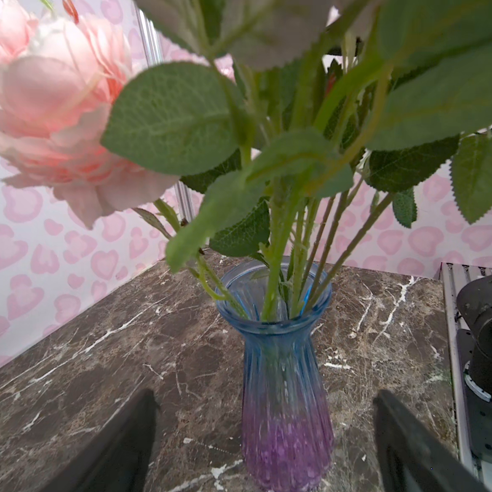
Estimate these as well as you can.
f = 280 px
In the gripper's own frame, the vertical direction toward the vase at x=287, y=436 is down.
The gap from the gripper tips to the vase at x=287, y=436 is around 216 mm.
